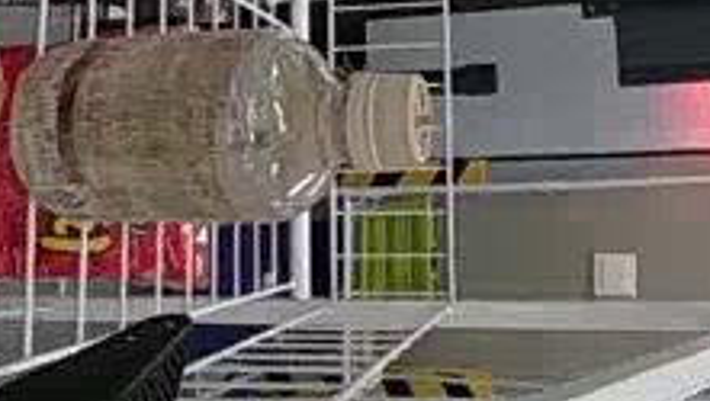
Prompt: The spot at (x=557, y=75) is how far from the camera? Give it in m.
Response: 1.975 metres

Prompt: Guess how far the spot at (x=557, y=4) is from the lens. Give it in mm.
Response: 1299 millimetres

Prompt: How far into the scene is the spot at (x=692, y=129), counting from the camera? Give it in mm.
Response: 1829 millimetres

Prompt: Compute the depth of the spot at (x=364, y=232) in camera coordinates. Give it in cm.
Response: 179.3 centimetres

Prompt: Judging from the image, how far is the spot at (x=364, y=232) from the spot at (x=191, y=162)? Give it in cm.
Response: 160.3 centimetres

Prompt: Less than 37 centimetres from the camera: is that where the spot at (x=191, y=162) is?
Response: Yep

